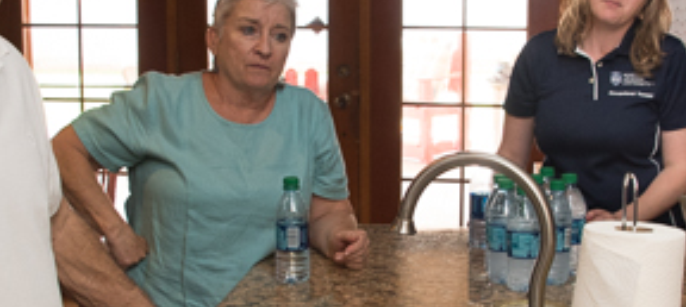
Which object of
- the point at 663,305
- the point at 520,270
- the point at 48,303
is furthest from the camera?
the point at 520,270

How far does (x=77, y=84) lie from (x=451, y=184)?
1.85 meters

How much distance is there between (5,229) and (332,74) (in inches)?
139

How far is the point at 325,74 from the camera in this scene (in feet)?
16.3

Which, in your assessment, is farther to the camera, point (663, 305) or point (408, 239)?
point (408, 239)

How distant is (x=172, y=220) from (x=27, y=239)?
821 millimetres

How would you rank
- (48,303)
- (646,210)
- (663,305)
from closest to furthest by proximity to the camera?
1. (663,305)
2. (48,303)
3. (646,210)

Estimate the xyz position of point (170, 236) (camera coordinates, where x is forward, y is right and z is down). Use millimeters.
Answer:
(2330, -359, 175)

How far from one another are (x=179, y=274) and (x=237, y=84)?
1.38 ft

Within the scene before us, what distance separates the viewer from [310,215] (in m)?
2.45

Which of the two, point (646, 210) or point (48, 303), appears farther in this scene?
point (646, 210)

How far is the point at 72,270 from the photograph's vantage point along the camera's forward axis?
5.71 feet

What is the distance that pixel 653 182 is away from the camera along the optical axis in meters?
2.52

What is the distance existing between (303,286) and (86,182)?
1.94 ft

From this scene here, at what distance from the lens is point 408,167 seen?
4.98 m

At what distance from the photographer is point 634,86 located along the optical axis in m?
2.53

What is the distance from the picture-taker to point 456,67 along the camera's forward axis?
4.89 m

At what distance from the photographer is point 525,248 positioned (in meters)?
2.00

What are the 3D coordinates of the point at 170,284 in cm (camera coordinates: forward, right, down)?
(235, -36, 28)

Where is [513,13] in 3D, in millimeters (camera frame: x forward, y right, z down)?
(4777, 754, -622)

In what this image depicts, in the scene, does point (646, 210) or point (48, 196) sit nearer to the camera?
point (48, 196)

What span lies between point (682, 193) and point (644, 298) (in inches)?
59.6

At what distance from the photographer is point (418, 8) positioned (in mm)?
4853
